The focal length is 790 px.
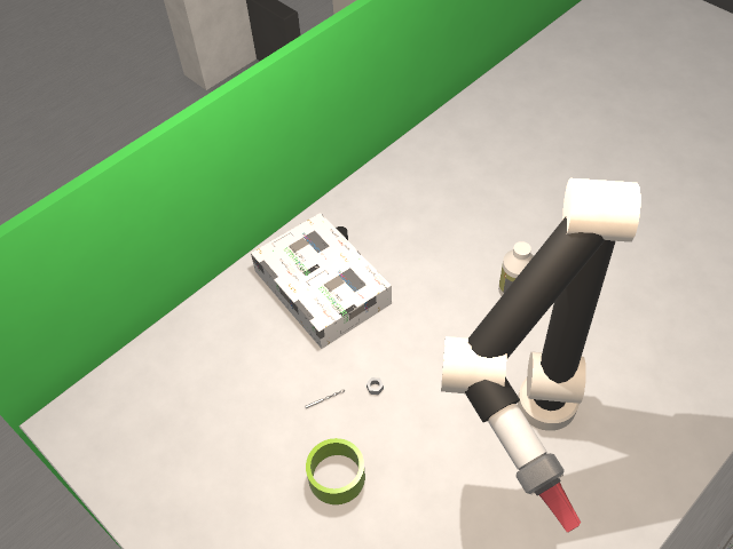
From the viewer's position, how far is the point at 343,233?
152.7 cm

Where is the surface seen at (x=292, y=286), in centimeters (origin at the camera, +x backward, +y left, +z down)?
(-141.7, 13.3, 2.2)

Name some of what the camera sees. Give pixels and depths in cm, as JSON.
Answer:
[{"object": "box", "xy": [322, 279], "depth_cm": 142.4}]

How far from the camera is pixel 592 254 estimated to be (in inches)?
38.92

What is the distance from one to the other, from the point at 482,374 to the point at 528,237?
23.00 inches

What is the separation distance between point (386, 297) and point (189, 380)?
1.238 feet

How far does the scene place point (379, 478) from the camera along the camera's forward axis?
1.255 meters

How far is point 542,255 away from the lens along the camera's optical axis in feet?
3.267

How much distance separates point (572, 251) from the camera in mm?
976

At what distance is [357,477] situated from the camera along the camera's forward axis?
3.962 feet

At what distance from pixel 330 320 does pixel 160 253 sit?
0.318 meters

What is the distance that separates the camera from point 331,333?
4.557 feet

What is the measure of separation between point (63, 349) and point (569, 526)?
0.864 m

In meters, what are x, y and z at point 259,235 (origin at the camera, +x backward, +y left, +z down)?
(-1.563, 0.212, -0.078)

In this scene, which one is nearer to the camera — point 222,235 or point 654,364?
point 654,364

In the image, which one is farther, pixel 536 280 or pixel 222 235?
pixel 222 235

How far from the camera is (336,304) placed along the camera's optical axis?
1390 millimetres

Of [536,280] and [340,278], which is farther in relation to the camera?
[340,278]
